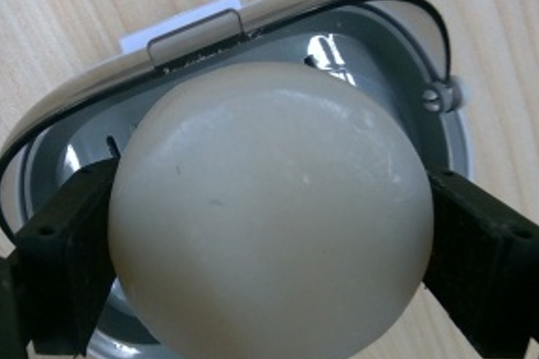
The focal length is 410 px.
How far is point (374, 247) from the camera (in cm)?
7.6
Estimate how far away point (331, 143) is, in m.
0.072
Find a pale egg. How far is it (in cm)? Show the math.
Location: (269, 217)
Edge pixels: (109, 220), (432, 220)
Apparent size = 432 - 109 = 323 px
Physical size ≈ 6.2 cm
Distance = focal length × physical size / apparent size = 410 × 6.2 / 323 = 7.9 cm
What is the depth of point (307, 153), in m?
0.072
